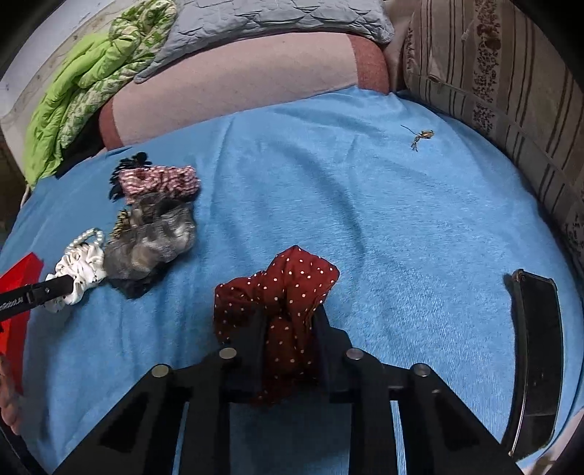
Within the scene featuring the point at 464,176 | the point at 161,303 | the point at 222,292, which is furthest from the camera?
the point at 464,176

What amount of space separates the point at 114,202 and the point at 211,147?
0.568 feet

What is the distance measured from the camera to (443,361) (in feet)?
0.331

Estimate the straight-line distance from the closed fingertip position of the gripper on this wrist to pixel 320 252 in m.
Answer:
0.054

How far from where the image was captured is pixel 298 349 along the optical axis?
0.097 meters

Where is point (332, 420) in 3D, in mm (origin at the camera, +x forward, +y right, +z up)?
(95, 24, -92)

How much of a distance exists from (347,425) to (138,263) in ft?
0.532

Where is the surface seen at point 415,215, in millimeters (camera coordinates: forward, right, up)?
(173, 112, 32)

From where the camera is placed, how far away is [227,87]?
15.32 inches

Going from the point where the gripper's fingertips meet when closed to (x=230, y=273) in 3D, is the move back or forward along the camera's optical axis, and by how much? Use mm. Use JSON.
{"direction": "forward", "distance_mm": 34}

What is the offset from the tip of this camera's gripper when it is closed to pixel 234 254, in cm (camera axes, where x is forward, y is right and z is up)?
(4.5, -4.3, 3.5)

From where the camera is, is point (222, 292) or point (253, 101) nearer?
point (222, 292)

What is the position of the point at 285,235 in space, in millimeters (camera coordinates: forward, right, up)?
(178, -2, 13)

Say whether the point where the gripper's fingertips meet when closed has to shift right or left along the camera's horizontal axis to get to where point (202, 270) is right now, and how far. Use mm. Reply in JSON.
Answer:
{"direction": "left", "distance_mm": 69}

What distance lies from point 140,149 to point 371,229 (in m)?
0.493

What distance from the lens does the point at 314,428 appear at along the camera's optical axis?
94 mm

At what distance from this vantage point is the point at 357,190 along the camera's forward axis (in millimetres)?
197

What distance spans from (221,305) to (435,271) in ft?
0.487

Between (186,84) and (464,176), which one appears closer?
(464,176)

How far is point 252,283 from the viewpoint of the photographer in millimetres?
126

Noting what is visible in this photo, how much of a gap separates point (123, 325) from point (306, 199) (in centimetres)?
19.7

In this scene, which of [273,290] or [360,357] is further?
[273,290]

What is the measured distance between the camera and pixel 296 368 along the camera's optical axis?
9.3cm

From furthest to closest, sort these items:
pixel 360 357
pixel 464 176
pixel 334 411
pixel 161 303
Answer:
pixel 464 176
pixel 161 303
pixel 334 411
pixel 360 357

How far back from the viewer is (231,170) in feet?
0.812

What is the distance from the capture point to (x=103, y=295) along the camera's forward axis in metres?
0.162

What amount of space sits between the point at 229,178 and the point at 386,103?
365 millimetres
